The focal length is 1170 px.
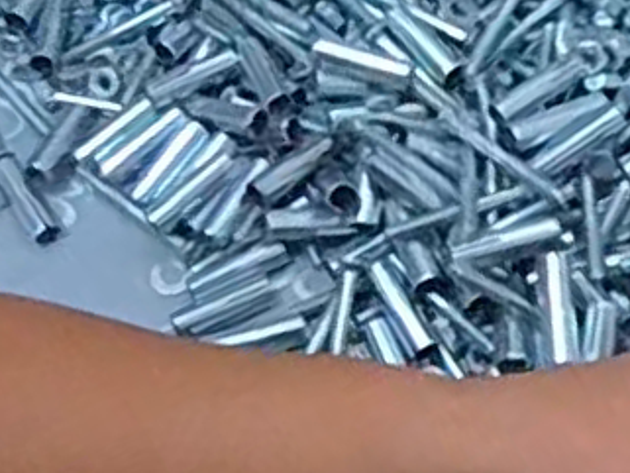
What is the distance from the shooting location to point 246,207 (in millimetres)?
444

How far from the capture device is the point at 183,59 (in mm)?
468

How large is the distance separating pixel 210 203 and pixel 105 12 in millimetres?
105

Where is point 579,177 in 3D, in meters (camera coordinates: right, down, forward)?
(0.095, -0.021, 0.425)

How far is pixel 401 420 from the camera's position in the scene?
1.067 feet

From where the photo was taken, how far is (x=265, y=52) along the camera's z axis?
0.473 m

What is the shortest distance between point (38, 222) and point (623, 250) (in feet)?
0.723

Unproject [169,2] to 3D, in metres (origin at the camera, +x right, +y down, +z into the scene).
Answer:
(-0.060, -0.096, 0.477)

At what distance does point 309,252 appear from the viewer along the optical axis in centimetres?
44.5

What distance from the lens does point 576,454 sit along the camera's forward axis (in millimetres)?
312

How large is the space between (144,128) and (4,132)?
0.061m

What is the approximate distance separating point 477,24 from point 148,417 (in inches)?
8.54

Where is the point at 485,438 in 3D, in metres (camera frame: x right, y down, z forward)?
(0.046, 0.054, 0.319)

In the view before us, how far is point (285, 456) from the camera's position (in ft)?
1.074

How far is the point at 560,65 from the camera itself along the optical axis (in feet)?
1.452

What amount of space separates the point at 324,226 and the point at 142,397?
0.422ft

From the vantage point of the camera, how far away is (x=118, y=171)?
46.1 centimetres
